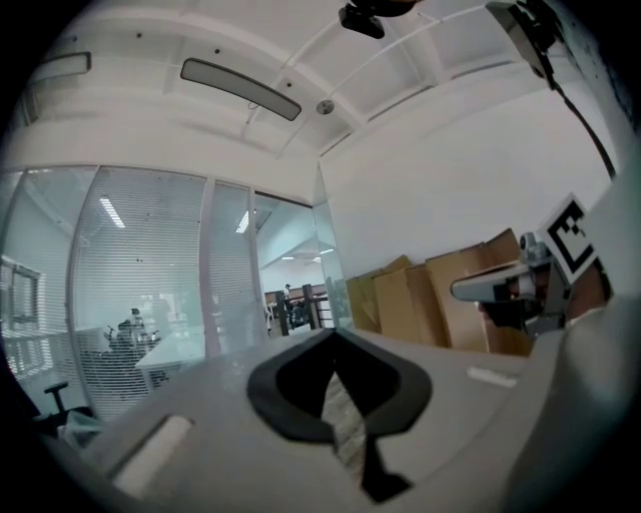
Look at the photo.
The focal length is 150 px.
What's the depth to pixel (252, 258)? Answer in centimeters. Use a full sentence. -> The z-distance from the camera to pixel (252, 258) is 128 cm.
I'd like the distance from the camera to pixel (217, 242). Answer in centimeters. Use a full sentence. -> From where the picture was taken, pixel (217, 242) is about 109 cm away.
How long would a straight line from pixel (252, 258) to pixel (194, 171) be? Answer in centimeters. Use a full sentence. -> The 3D distance between pixel (252, 258) and pixel (194, 171) comes to 100 cm.
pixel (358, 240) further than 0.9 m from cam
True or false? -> True.
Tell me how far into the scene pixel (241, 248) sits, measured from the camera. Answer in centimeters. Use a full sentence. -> In camera coordinates, pixel (241, 248) has a depth of 123 cm.
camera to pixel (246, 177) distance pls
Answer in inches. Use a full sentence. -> The distance between the lens and pixel (246, 177) is 56 in.
